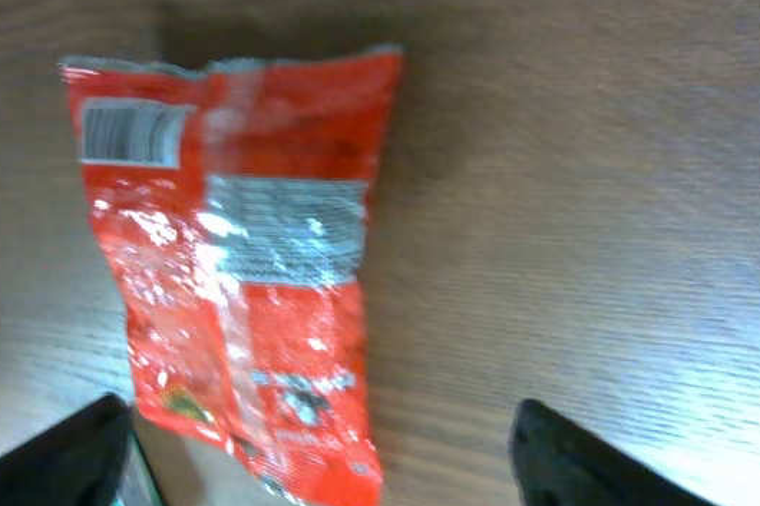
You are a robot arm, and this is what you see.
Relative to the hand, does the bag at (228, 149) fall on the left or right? left
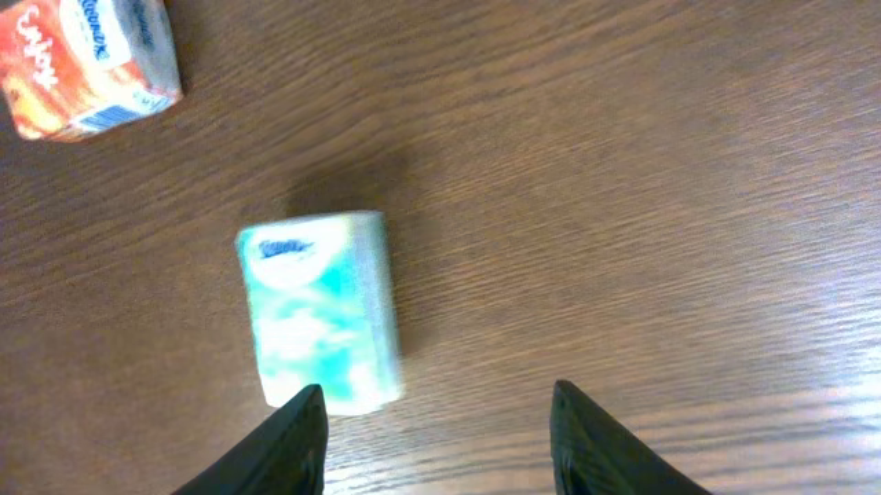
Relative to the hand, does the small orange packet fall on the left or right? left
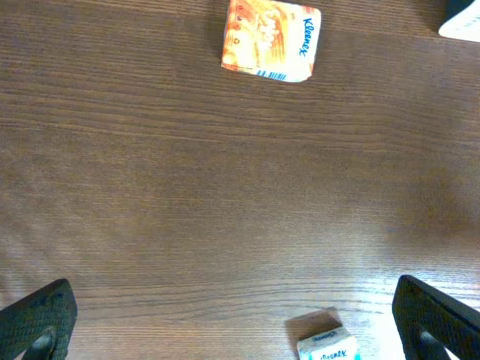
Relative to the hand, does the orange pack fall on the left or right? right
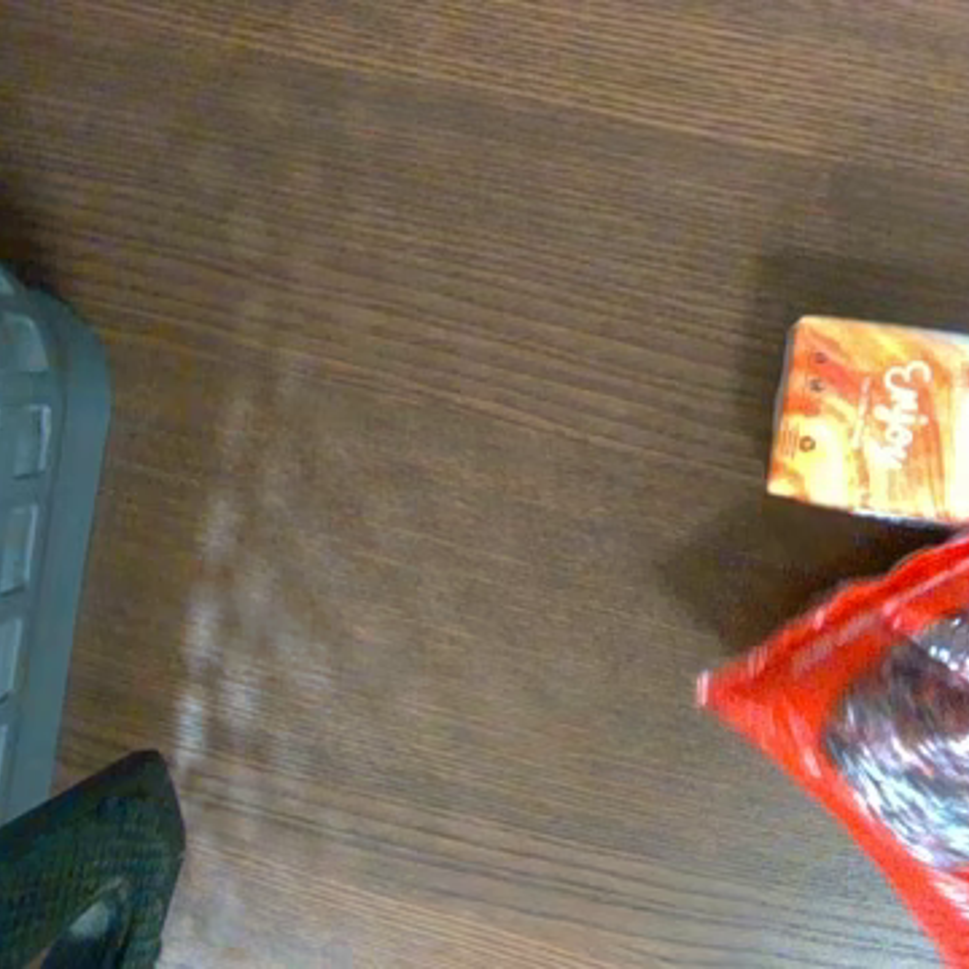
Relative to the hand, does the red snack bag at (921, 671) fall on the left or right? right
